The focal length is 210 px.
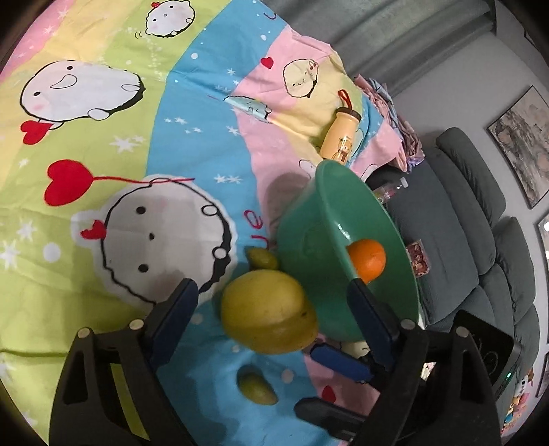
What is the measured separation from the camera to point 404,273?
24.7 cm

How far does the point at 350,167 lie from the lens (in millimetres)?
668

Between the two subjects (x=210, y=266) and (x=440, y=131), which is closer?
(x=210, y=266)

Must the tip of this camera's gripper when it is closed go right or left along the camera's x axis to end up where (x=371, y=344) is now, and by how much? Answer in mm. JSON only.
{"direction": "right", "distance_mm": 43}

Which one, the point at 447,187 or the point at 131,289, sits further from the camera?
the point at 447,187

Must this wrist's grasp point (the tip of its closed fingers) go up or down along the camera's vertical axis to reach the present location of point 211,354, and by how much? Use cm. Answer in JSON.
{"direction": "down", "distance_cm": 4.6}

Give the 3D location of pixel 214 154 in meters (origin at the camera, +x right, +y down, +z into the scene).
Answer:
(-0.065, -0.075, 0.210)

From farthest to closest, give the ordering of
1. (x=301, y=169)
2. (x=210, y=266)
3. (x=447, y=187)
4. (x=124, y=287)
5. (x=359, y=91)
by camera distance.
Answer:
(x=447, y=187)
(x=359, y=91)
(x=301, y=169)
(x=210, y=266)
(x=124, y=287)

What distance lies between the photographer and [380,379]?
124mm

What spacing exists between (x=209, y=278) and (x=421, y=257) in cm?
72.1

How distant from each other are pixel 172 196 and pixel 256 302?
0.104 m

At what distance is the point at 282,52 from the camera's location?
0.297 metres

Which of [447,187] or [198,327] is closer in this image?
[198,327]

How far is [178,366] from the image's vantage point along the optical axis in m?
0.091

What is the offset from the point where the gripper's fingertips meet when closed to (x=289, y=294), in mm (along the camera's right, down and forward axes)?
(8, 4, -18)

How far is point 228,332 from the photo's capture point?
0.111m

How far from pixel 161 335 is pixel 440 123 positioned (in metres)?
1.515

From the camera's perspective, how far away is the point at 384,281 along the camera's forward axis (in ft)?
0.866

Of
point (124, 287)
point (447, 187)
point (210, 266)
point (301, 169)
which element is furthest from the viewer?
point (447, 187)

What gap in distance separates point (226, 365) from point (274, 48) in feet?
1.476

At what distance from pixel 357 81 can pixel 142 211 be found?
2.690 ft

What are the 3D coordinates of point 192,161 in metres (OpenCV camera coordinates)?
(-0.079, -0.060, 0.182)

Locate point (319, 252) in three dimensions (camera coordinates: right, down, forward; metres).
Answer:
(0.031, 0.019, 0.144)

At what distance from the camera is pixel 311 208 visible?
0.158 metres

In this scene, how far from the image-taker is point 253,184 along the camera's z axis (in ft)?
0.743

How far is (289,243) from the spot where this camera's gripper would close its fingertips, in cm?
5.0

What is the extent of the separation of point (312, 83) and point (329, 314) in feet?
1.416
